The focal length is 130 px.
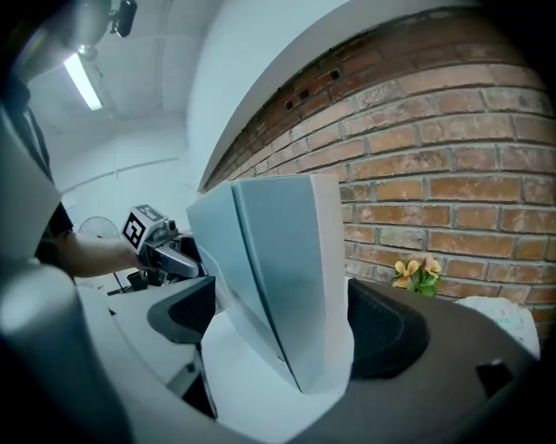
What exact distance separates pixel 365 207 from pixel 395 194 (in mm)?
84

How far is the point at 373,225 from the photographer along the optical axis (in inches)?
11.84

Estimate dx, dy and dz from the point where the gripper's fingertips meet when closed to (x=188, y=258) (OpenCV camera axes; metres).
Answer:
(-0.143, 0.015, 0.083)

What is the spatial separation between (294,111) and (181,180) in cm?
250.2

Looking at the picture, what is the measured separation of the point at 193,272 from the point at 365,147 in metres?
0.447

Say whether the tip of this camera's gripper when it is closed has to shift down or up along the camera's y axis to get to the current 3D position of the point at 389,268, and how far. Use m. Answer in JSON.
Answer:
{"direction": "down", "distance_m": 0.084}

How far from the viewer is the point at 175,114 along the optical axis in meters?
1.771

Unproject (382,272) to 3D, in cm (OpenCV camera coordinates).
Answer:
(29.4, 15.5, 29.8)

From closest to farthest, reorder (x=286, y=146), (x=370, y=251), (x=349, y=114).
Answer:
(x=349, y=114), (x=370, y=251), (x=286, y=146)

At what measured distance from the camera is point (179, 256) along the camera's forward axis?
0.607 ft

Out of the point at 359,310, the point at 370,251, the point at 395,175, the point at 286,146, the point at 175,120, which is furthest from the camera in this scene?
the point at 175,120

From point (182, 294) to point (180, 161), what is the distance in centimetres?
285.1

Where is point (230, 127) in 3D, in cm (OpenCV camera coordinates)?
(-23.2, -44.4, 54.4)

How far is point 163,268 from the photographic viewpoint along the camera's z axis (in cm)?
18.6

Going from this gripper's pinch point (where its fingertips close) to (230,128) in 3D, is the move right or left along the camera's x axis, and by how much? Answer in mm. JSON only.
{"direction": "left", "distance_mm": 231}

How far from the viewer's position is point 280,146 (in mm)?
495

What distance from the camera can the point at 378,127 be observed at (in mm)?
226

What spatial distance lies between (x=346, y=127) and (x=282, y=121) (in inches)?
10.35

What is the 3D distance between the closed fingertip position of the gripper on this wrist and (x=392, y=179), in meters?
0.332

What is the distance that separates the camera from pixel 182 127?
1.915m

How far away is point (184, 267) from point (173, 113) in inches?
129.32

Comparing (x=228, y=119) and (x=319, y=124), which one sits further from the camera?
(x=228, y=119)

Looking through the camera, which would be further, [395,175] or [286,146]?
[286,146]

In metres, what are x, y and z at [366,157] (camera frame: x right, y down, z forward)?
(0.218, -0.151, 0.274)

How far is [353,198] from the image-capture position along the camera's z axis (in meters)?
0.331

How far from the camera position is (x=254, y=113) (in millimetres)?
487
